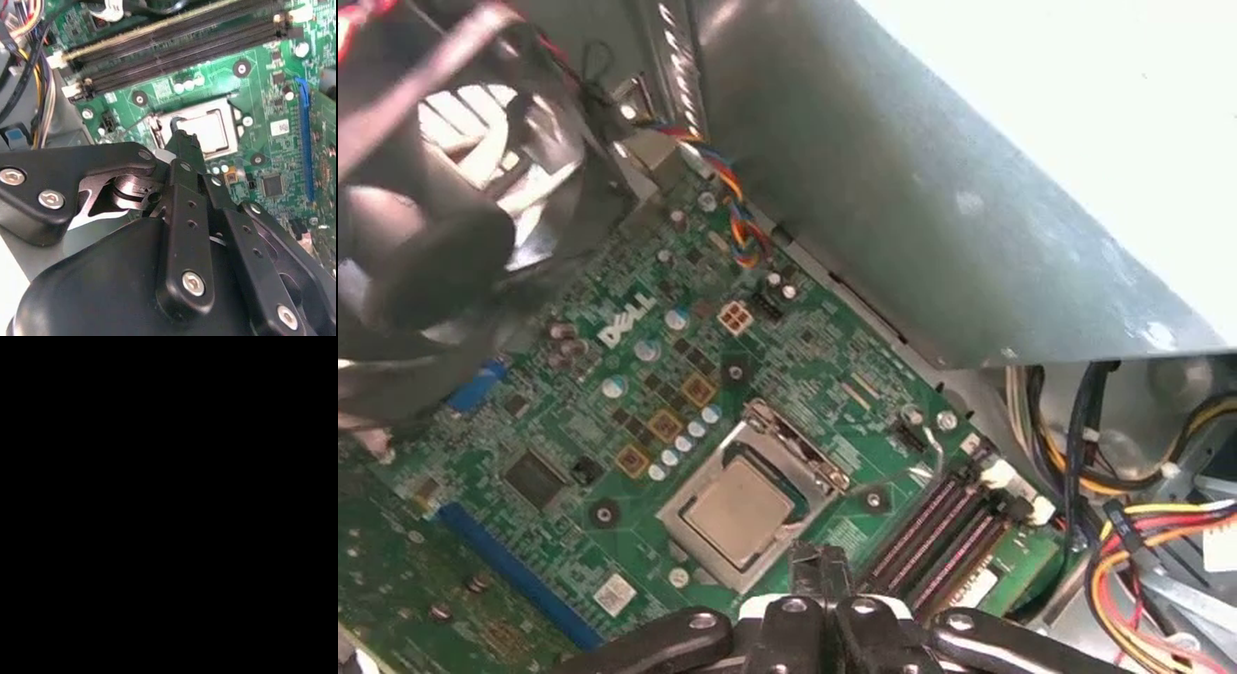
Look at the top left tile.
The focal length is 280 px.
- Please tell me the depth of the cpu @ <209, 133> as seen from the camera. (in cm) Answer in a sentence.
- From the lens, the cpu @ <209, 133> is about 21.2 centimeters away.
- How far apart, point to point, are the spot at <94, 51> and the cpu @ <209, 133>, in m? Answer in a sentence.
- The Euclidean distance from the spot at <94, 51> to the cpu @ <209, 133> measures 0.100 meters.
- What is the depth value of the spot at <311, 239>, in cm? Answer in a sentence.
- In this image, the depth of the spot at <311, 239> is roughly 25.7 centimeters.
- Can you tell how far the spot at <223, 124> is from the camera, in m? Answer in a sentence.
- The spot at <223, 124> is at a depth of 0.209 meters.
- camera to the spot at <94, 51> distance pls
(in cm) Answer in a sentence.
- The spot at <94, 51> has a depth from the camera of 18.3 centimeters.
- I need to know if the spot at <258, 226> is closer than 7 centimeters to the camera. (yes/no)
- No.
